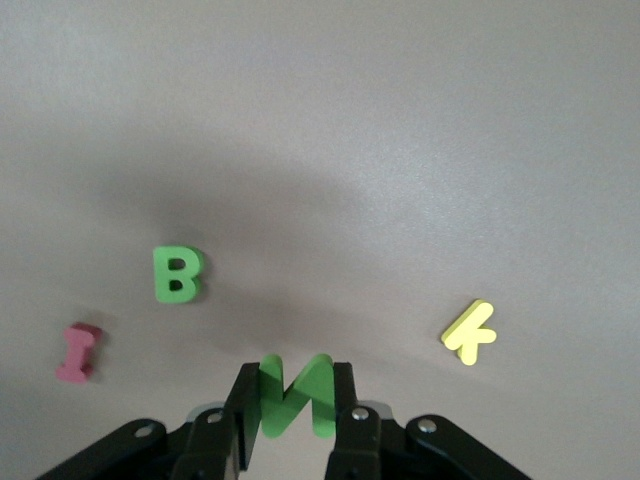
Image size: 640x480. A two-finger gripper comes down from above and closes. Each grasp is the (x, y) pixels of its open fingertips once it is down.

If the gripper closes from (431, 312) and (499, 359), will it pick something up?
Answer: Yes

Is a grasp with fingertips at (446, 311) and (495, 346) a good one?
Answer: Yes

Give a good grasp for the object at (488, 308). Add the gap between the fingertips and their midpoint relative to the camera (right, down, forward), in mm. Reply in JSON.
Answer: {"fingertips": [[446, 305], [499, 355]], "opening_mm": 44, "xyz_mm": [86, 50, 219]}

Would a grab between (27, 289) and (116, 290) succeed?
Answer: No

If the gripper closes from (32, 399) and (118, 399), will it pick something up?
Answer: No

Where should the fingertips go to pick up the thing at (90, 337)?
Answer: [[80, 408], [86, 292]]

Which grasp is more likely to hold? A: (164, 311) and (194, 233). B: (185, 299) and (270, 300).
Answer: A

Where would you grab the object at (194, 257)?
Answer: [[137, 272], [223, 272]]

